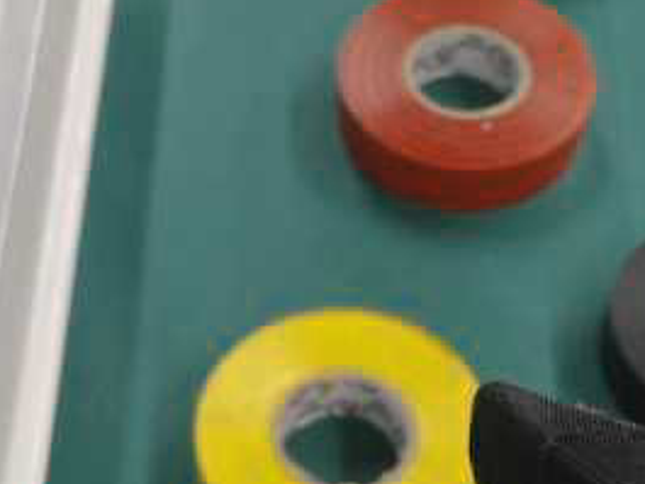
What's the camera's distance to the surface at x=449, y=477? It's 38.0 centimeters away.
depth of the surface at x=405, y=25 Close to 47.3 centimeters.
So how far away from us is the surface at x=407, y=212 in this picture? Roughly 45.3 centimeters.
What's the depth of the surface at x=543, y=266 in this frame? Approximately 44.5 centimeters.
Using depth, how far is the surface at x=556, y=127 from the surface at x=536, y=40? Somewhere around 3.4 centimeters.
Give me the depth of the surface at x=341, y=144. The surface at x=341, y=144 sits about 46.8 centimeters away.
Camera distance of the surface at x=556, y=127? I'd estimate 45.0 centimeters.
